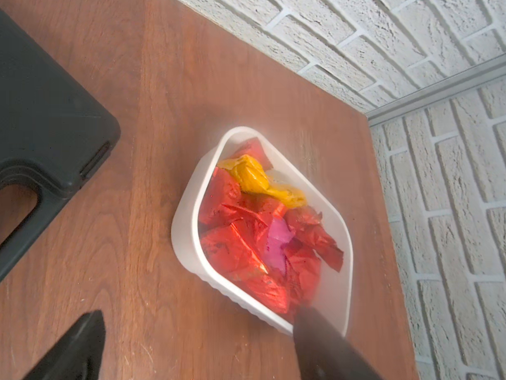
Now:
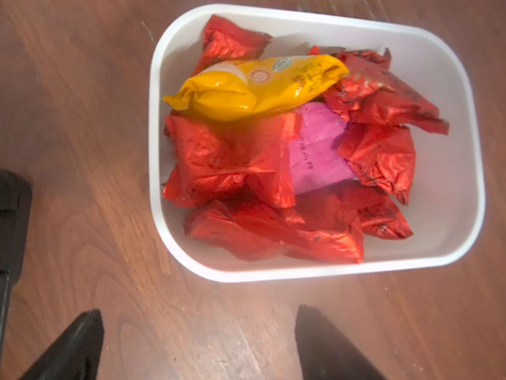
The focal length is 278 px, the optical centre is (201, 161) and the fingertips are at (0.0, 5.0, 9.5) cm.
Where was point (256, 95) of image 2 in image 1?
[269, 184]
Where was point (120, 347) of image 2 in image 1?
[92, 302]
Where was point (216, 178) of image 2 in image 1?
[234, 212]
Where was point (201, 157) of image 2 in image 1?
[231, 197]
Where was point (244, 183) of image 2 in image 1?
[245, 226]
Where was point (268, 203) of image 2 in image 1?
[251, 245]
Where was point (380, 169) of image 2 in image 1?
[299, 278]
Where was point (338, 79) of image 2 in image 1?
[302, 205]
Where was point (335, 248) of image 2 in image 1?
[274, 295]
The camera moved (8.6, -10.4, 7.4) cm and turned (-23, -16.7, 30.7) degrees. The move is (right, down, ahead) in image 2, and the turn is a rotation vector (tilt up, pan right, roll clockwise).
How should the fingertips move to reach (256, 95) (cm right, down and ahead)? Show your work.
In image 1: (269, 184)
Lens distortion: small
Corrected for the turn = (269, 184) rotated by (23, 16.7, -30.7) degrees = (341, -3)
Disparity in y = -3 - 95 = -98 px
Pixels from centre = -3 - 161 = -164 px
Depth = (focal length * move down - pixels from centre * move ahead) / disparity = (278 * (-10.4) - (-164) * 7.4) / (-98) = (-2891.2 - (-1213.6)) / (-98) = -1677.6 / (-98) = 17.1 cm
Right of the camera: about 3.4 cm
Down from the camera: about -3.8 cm
From the fingertips = (right, down, depth) - fingertips = (3.4, -3.8, 17.1) - (0.0, 5.0, 9.5) = (3.4, -8.8, 7.6) cm
Between the fingers? no
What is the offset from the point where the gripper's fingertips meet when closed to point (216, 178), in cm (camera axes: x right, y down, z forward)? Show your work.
In image 1: (234, 212)
Lens distortion: small
Corrected for the turn = (234, 212) rotated by (23, 16.7, -30.7) degrees = (314, 52)
Disparity in y = 52 - 178 = -126 px
Pixels from centre = 52 - 161 = -109 px
Depth = (focal length * move down - pixels from centre * move ahead) / disparity = (278 * (-10.4) - (-109) * 7.4) / (-126) = (-2891.2 - (-806.6)) / (-126) = -2084.6 / (-126) = 16.5 cm
Right of the camera = (x - centre x) * depth / focal length = (216 - 201) * 16.5 / 278 = 0.9 cm
Down from the camera = (y - centre y) * depth / focal length = (178 - 161) * 16.5 / 278 = 1.0 cm
From the fingertips = (right, down, depth) - fingertips = (0.9, 1.0, 16.5) - (0.0, 5.0, 9.5) = (0.9, -4.0, 7.0) cm
Between the fingers? no
